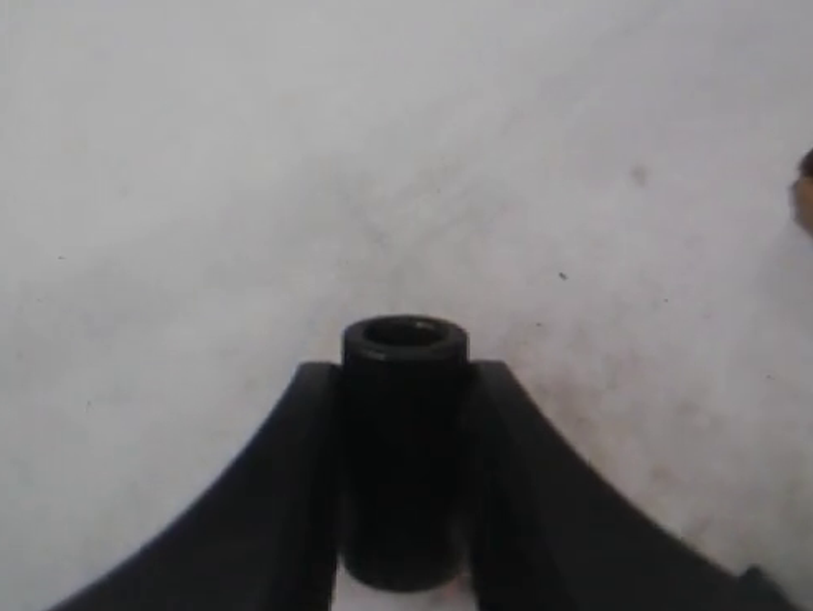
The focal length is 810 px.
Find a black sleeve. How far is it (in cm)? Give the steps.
Position in the image: (404, 473)
Edges: (391, 589), (411, 316)
Apparent span = √((411 − 391)² + (589 − 316)²) = 274 px
Actual span ≈ 3.5 cm
Distance from the camera = focal length × actual span / apparent span = 810 × 3.5 / 274 = 10.3 cm
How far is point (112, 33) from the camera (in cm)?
56.0
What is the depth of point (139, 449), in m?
0.411
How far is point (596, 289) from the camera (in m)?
0.363
